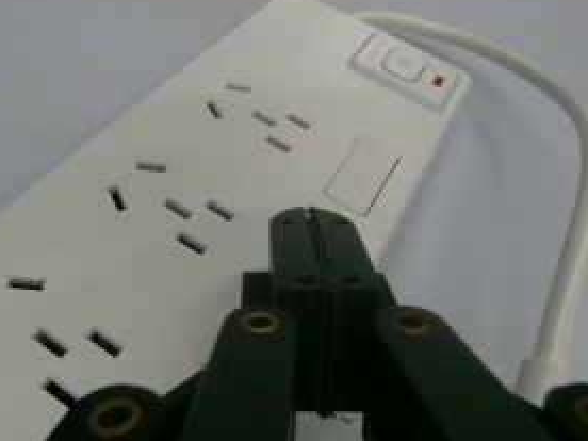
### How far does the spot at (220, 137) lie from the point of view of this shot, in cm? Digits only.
13.7

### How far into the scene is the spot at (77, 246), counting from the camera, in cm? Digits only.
10.7

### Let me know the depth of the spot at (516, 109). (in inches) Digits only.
8.7

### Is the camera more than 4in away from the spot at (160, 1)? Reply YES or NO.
YES

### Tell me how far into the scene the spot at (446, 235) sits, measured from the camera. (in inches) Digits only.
6.6

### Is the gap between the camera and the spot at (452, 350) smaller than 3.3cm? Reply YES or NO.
NO

